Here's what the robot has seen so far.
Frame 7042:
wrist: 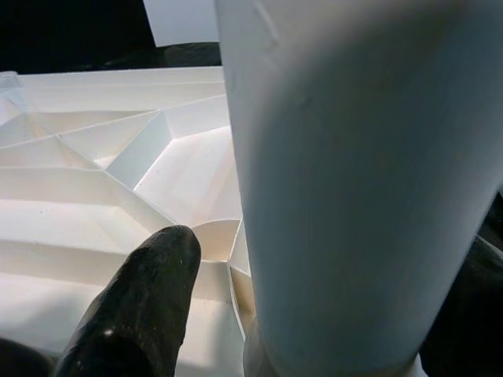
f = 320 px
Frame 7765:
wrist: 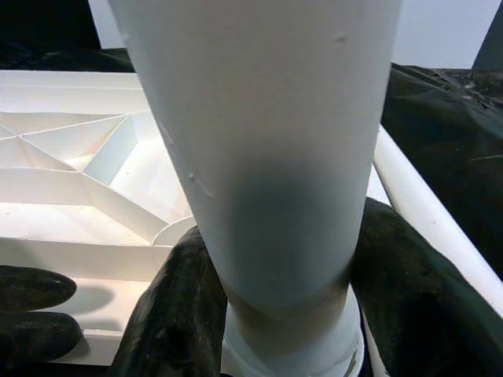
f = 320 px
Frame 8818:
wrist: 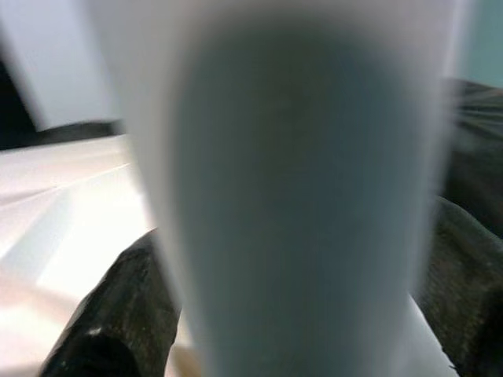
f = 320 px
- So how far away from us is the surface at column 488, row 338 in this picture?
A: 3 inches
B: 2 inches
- B
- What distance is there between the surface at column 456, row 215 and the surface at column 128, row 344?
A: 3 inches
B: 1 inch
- A
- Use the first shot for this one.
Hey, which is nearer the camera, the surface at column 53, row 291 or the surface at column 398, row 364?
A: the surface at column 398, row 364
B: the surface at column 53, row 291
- A
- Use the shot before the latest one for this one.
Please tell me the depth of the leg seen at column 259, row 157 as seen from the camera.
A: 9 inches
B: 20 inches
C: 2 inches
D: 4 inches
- C
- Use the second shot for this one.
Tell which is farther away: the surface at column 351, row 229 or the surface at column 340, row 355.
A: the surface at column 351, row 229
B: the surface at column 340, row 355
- B
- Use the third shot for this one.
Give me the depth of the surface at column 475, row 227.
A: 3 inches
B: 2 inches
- A
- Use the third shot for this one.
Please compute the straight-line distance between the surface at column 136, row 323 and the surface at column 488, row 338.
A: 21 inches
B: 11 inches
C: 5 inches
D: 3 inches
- D
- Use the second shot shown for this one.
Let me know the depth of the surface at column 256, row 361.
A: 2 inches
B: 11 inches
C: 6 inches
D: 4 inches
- D
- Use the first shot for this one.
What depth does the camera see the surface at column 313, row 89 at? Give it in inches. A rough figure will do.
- 2 inches.
